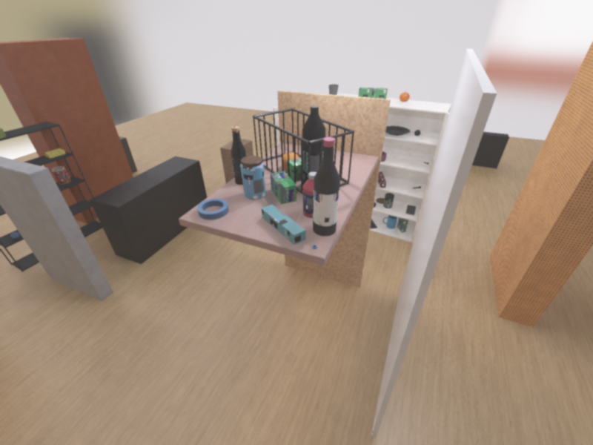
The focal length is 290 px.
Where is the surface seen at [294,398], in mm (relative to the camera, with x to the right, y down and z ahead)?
(-9, 844, 1414)

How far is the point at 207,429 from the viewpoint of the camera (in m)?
1.313

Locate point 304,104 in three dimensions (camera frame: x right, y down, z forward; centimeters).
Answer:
(3.9, -58.7, 147.5)

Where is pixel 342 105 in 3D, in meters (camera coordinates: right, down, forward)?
(0.220, -0.555, 1.402)

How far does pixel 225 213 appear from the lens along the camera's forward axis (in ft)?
3.413

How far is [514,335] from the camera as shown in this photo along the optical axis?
1.679m

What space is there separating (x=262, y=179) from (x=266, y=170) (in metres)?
0.265

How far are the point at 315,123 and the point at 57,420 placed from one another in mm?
1736

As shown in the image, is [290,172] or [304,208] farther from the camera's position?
[290,172]

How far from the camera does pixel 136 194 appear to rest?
6.710 ft

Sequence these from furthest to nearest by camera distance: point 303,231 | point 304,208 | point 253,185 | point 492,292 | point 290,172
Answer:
1. point 492,292
2. point 290,172
3. point 253,185
4. point 304,208
5. point 303,231

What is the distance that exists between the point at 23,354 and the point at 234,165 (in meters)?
1.626

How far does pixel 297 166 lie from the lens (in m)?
1.214

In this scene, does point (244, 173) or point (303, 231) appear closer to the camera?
point (303, 231)

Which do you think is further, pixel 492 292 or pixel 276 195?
pixel 492 292

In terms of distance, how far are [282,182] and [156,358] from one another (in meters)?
1.231

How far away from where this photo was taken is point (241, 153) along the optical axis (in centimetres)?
115.7

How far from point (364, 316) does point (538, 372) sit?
893 mm

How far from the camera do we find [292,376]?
4.927 ft

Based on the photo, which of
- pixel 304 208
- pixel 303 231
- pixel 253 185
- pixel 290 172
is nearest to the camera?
pixel 303 231

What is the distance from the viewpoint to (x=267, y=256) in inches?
89.02

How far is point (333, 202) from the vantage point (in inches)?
34.26

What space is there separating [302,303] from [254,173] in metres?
1.090
